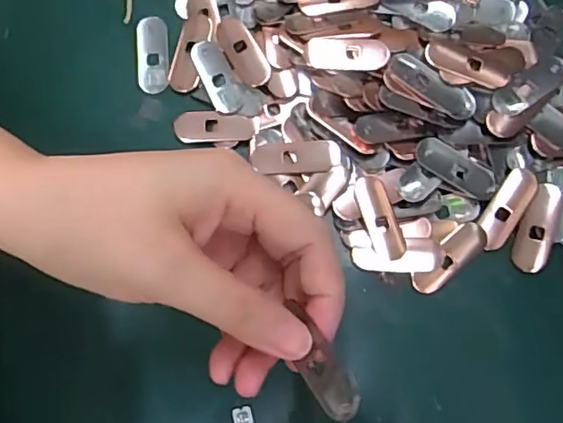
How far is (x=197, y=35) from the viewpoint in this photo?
0.349 metres

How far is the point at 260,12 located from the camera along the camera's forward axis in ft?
1.138

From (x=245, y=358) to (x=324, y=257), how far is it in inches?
1.97

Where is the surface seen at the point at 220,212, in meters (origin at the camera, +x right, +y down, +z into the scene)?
(-0.021, 0.000, 0.189)

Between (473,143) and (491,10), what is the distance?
0.087 m

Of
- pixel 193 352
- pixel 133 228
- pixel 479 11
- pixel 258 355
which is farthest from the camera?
pixel 479 11

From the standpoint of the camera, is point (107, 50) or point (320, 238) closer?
point (320, 238)

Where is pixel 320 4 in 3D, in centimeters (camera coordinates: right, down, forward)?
(2.4, -12.7, 34.2)

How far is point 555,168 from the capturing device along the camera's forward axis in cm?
32.2

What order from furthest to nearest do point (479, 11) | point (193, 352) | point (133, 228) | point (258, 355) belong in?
1. point (479, 11)
2. point (193, 352)
3. point (258, 355)
4. point (133, 228)

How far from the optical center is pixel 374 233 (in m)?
0.319

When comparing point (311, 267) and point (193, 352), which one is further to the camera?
point (193, 352)

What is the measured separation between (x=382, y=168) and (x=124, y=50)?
0.177 m

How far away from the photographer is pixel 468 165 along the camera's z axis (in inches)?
12.73

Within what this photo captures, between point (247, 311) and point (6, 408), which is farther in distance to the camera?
point (6, 408)

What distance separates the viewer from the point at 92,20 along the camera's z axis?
1.168 ft

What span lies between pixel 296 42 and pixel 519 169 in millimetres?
150

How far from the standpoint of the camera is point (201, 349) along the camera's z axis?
1.008 feet

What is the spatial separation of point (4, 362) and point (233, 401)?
131mm

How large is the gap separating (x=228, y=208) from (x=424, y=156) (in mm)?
169

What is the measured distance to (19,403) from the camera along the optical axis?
31.0cm

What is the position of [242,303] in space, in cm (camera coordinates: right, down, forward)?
(-1.3, 3.0, 18.2)

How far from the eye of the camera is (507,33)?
13.21 inches
